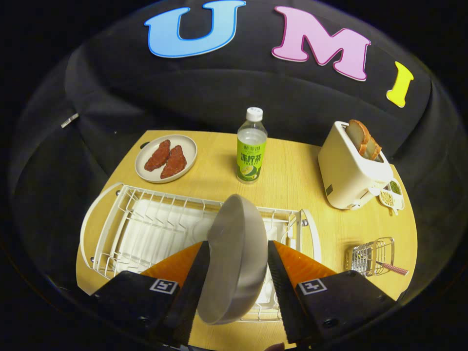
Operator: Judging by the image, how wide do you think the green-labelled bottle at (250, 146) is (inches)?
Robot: 2.2 in
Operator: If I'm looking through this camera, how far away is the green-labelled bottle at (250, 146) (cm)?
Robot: 29.5 cm
